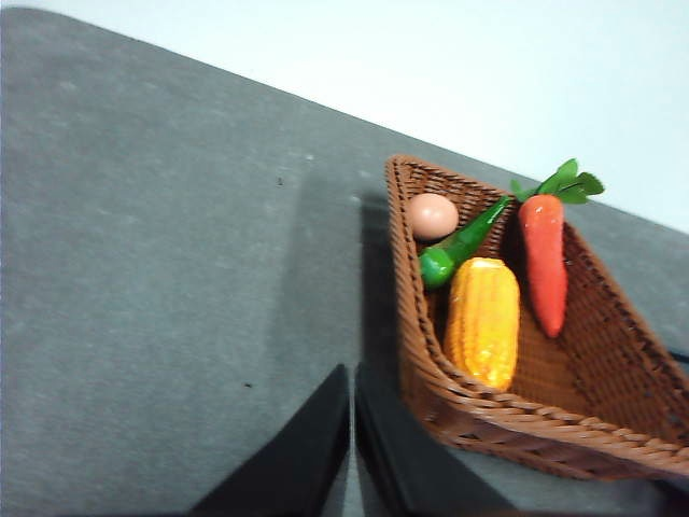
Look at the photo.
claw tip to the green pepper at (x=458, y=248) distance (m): 0.294
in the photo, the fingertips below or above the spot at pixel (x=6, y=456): above
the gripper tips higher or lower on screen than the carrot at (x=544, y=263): lower
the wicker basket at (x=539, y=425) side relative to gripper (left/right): right
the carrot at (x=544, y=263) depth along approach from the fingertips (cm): 29.0
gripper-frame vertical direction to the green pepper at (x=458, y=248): down
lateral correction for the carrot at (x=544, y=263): right
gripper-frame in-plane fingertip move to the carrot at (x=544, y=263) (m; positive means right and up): [+0.164, -0.080]
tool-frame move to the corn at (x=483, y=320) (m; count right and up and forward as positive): [+0.079, -0.069, +0.162]
